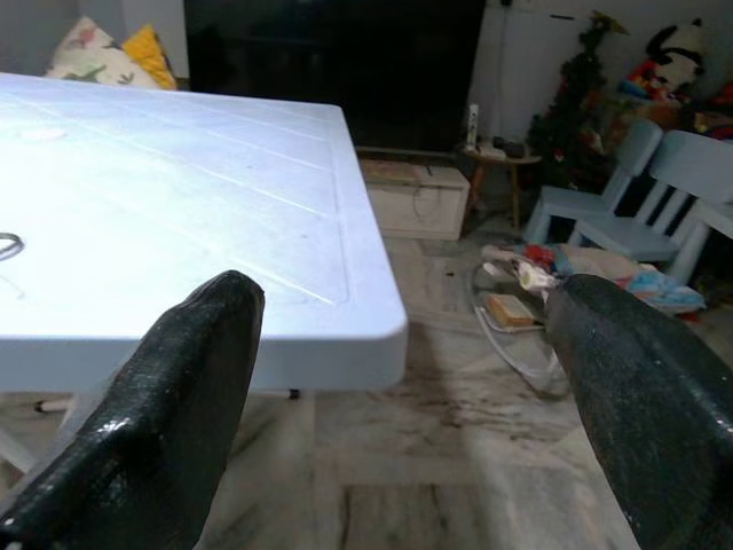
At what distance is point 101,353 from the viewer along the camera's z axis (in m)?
0.26

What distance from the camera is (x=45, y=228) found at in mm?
362

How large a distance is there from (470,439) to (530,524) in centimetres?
22.6

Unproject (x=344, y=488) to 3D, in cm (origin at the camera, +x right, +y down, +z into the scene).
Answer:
(-4.6, 46.2, 98.0)

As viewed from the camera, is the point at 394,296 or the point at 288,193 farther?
the point at 288,193

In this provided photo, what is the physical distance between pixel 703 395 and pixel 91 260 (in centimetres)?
35.7

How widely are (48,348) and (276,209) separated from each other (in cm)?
22.7

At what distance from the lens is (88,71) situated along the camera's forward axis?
1.31m

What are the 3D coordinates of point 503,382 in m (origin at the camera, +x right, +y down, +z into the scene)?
(0.391, 0.317, 1.316)

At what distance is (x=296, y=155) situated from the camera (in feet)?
1.96

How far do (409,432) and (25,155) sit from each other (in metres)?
0.94

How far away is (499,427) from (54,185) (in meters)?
1.08

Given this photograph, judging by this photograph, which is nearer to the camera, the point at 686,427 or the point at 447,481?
the point at 686,427

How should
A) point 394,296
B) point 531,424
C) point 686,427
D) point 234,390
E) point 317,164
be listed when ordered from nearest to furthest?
point 686,427 → point 234,390 → point 394,296 → point 317,164 → point 531,424

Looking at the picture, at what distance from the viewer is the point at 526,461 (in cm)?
109.0

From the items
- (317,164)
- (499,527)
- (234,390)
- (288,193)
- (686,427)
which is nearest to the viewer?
(686,427)

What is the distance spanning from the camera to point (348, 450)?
3.492 feet

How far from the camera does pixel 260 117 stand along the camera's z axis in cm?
78.2

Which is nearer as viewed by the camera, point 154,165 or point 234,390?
point 234,390

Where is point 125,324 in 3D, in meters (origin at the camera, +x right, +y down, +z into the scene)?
(-0.139, 0.031, 0.266)

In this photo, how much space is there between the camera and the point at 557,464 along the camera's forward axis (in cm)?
109.0

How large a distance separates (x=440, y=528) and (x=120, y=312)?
86.6cm

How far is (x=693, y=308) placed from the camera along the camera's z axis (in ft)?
3.64
